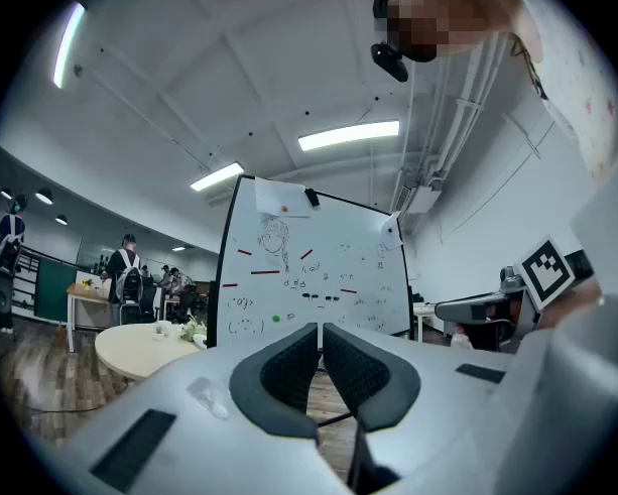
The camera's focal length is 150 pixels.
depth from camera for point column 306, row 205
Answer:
about 2.8 ft
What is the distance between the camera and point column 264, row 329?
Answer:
about 2.0 ft
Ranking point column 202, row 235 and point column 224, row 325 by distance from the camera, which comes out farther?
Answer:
point column 202, row 235
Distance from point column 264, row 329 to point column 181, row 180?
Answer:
about 13.6 ft
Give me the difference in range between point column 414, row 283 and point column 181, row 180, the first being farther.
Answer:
about 2.9 ft
